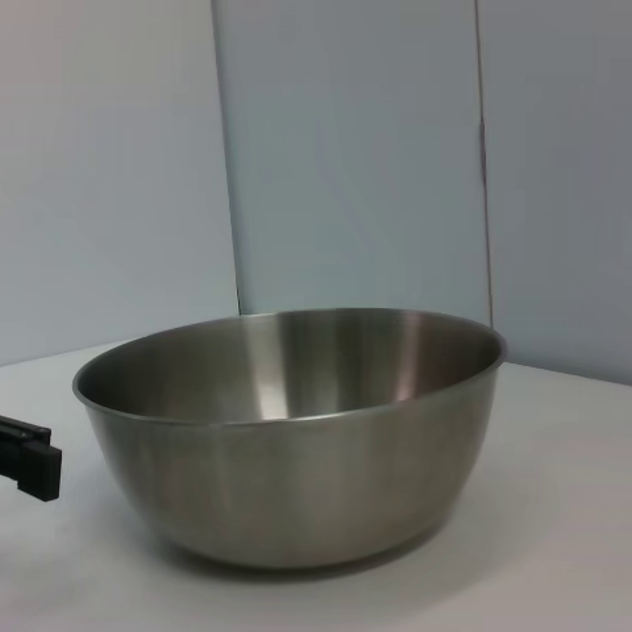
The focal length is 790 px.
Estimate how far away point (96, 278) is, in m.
0.897
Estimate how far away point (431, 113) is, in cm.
64.8
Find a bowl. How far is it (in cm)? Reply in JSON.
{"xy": [290, 440], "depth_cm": 30.0}
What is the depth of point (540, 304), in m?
0.584
